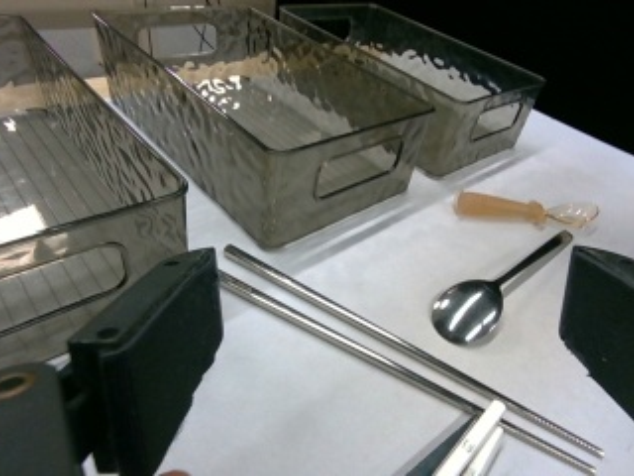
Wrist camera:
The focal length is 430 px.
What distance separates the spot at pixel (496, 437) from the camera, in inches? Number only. 7.8
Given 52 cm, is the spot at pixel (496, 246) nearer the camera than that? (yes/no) yes
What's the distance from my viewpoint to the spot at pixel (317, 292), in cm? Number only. 27.0
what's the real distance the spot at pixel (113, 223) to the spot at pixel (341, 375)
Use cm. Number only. 13.1
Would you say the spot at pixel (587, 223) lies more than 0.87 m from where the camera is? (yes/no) no
